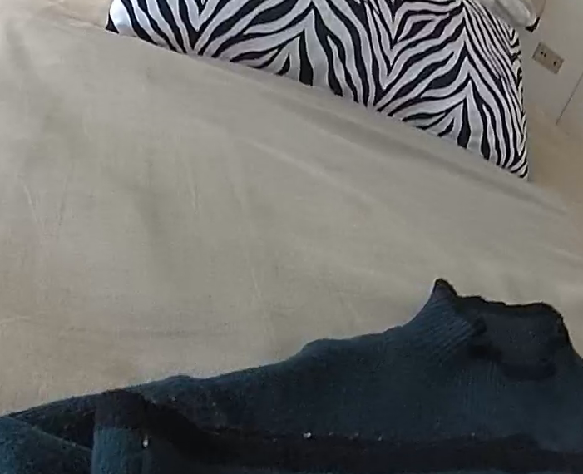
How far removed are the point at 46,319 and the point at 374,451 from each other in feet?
0.410

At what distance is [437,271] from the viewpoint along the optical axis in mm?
310

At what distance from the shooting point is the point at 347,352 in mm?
201

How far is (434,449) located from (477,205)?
330 mm

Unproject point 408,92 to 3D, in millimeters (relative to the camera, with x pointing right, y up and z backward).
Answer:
(151, 184, -615)

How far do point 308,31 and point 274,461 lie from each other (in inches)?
20.44

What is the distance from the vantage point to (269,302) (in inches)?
8.66

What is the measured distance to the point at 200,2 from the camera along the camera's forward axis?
20.67 inches

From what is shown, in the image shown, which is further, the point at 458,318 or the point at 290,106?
the point at 290,106

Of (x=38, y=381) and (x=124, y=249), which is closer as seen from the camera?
(x=38, y=381)

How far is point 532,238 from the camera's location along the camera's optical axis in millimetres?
472

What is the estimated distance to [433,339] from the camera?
23.0 centimetres

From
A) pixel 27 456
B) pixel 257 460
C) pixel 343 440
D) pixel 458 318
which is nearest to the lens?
pixel 27 456

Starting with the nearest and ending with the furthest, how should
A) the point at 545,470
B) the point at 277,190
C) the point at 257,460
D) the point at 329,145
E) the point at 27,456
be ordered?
the point at 27,456, the point at 257,460, the point at 545,470, the point at 277,190, the point at 329,145

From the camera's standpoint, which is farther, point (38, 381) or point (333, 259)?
point (333, 259)

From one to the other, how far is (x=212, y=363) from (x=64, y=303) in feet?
0.195

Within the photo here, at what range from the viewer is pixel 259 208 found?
0.280 meters

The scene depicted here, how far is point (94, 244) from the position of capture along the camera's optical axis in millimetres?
206

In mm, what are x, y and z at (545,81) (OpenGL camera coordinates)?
(1173, 762, -2059)

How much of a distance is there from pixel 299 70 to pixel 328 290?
39.7 cm

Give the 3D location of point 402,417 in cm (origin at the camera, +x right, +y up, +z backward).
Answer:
(4.6, -6.7, -18.9)

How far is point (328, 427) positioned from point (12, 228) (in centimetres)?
15.2

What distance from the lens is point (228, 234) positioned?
0.819 feet
